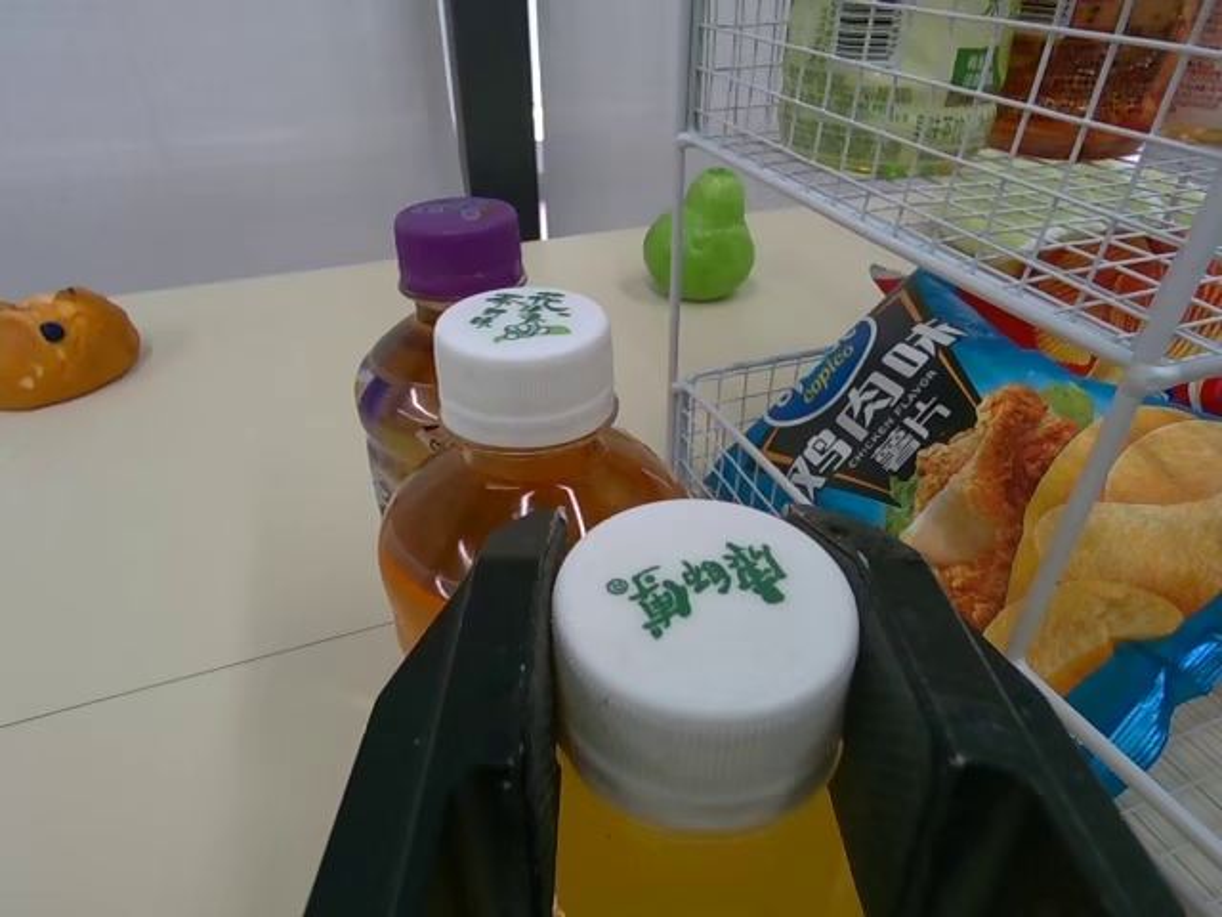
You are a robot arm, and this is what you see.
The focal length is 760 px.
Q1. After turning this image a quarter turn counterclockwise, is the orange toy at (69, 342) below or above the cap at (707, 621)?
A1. below

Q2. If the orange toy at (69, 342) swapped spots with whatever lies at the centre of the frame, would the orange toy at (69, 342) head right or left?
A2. right

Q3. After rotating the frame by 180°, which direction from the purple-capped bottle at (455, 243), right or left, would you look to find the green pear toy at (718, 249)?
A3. left

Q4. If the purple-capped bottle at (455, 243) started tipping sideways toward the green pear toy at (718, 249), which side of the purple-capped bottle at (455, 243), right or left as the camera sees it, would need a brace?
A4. right

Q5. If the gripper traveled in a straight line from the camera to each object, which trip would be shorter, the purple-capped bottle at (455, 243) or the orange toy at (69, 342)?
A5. the purple-capped bottle

